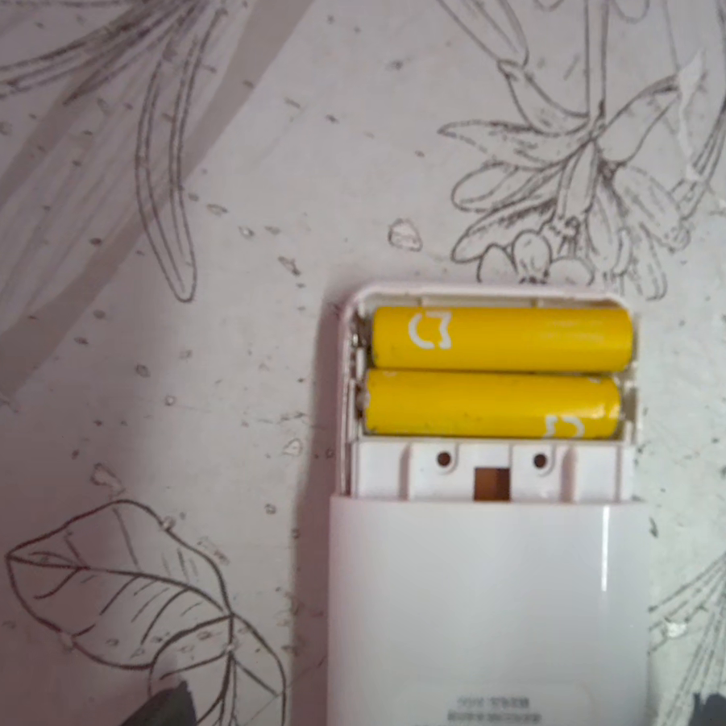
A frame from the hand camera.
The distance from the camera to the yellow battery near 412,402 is 4 inches.
